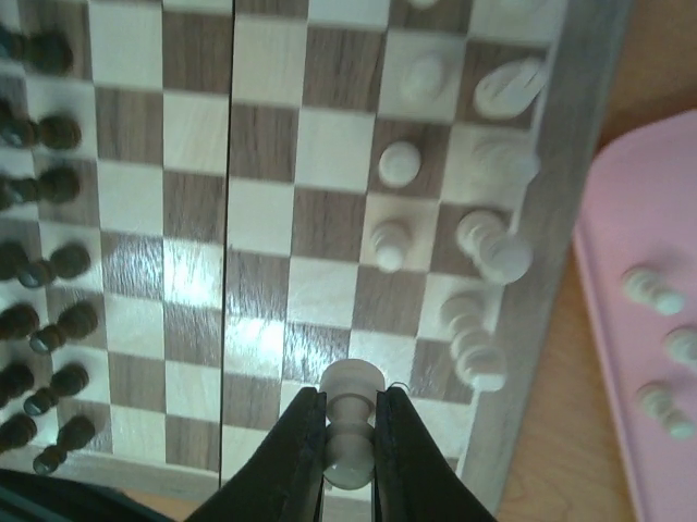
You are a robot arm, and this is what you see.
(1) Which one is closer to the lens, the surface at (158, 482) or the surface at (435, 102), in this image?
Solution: The surface at (435, 102) is closer to the camera.
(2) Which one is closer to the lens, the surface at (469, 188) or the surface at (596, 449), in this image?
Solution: The surface at (469, 188) is closer to the camera.
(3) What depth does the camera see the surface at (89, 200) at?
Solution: 186 mm, roughly.
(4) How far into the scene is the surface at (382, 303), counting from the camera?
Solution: Around 187 mm.
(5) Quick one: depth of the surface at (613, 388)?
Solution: 201 mm or so.
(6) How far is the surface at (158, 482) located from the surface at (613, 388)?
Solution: Approximately 237 mm.
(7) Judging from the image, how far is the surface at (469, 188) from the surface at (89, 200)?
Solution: Just about 163 mm.
